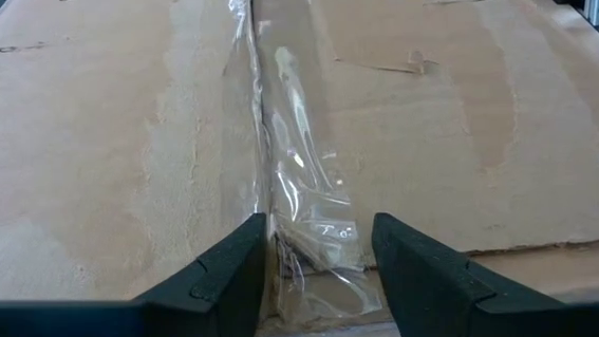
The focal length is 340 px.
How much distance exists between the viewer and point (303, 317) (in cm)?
10.8

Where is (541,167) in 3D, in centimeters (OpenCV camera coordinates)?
(9.7, 0.0, 13.8)

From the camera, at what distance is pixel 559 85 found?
0.17m

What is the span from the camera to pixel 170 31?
0.22 meters

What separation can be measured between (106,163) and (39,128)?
2.07 inches

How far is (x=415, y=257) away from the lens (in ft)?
0.26

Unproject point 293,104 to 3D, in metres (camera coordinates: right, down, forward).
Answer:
(-0.003, -0.031, 0.165)

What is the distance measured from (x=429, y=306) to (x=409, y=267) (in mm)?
11

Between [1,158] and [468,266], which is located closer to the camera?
[468,266]

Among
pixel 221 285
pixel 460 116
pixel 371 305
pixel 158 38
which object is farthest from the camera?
pixel 158 38

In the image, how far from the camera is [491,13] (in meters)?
0.20

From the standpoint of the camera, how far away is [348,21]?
207mm

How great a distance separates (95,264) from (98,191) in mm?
35

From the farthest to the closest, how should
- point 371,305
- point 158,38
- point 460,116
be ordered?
point 158,38, point 460,116, point 371,305

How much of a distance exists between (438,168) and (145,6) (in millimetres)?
226

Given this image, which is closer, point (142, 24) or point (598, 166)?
point (598, 166)

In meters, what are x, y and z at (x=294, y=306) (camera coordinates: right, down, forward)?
(-0.002, 0.045, 0.109)

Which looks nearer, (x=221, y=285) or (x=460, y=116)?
(x=221, y=285)

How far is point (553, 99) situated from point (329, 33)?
117mm

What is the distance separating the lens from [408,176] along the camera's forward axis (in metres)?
0.14

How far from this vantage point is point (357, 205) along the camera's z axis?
132 millimetres

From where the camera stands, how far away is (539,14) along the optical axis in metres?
0.20

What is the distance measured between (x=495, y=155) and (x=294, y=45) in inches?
4.58
